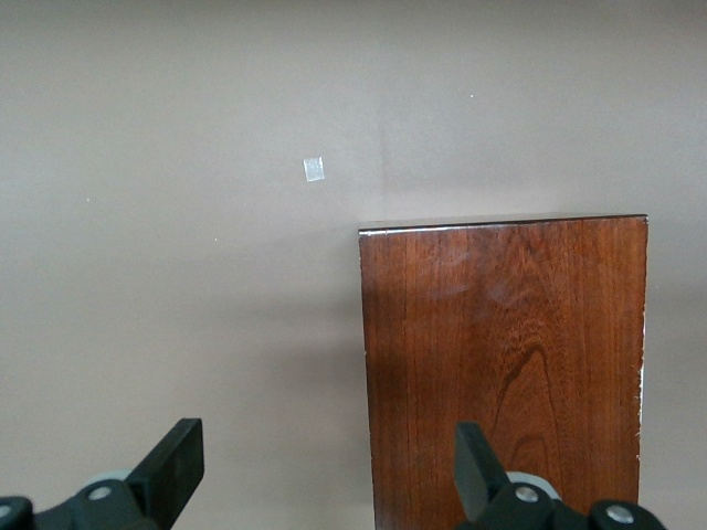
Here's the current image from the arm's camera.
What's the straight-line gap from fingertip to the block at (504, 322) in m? 0.265 meters
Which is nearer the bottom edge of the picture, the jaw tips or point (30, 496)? point (30, 496)
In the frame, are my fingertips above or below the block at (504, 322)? below
